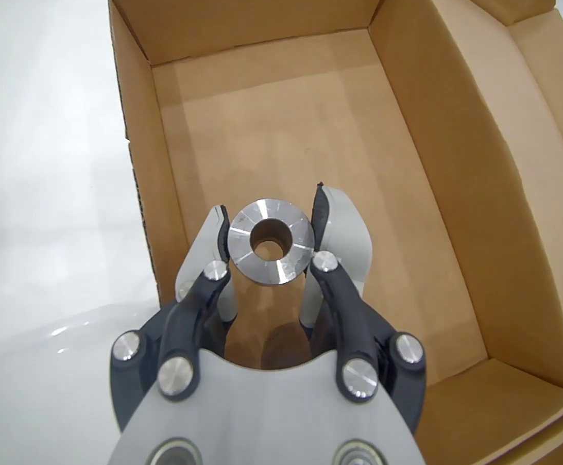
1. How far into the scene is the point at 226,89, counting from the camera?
0.192 m
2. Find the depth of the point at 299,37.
0.200 m
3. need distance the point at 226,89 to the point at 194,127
0.042 m
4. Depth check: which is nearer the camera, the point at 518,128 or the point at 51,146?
the point at 518,128
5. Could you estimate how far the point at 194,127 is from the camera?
0.188 m
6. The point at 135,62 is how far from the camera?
0.154 m
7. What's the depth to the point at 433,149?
0.184 m
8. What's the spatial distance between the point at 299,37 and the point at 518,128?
0.188 m
